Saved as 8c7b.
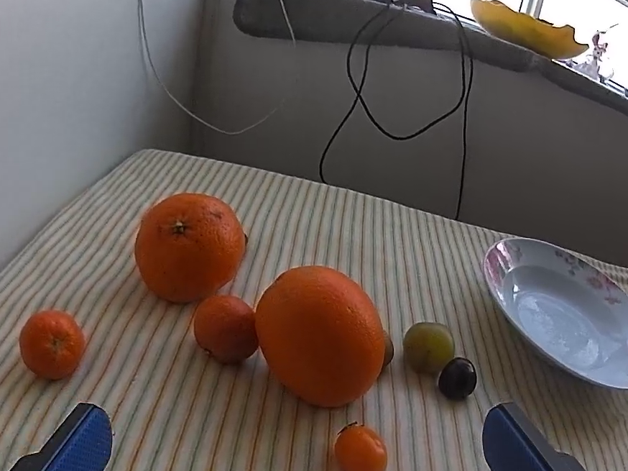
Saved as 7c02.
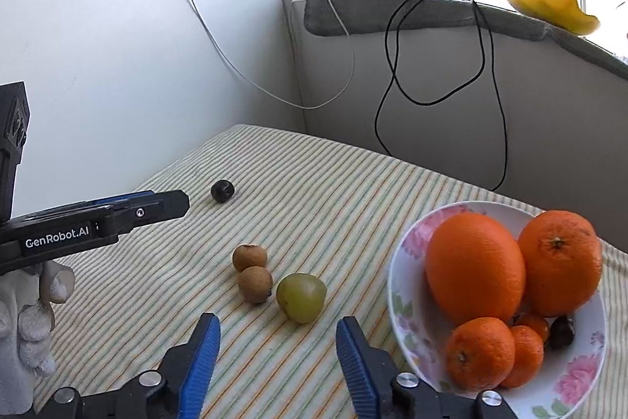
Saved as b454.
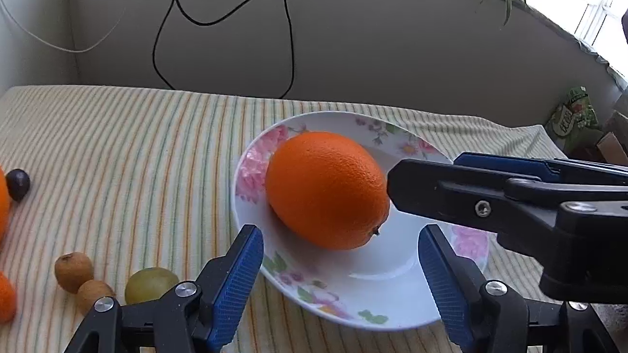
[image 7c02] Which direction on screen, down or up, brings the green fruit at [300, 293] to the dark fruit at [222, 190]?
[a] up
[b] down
[a]
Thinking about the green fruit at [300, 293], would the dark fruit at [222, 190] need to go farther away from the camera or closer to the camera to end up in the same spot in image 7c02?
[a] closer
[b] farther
[a]
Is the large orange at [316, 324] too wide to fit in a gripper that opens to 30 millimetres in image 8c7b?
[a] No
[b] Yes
[b]
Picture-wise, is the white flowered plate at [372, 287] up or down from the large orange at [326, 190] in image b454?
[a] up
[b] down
[b]
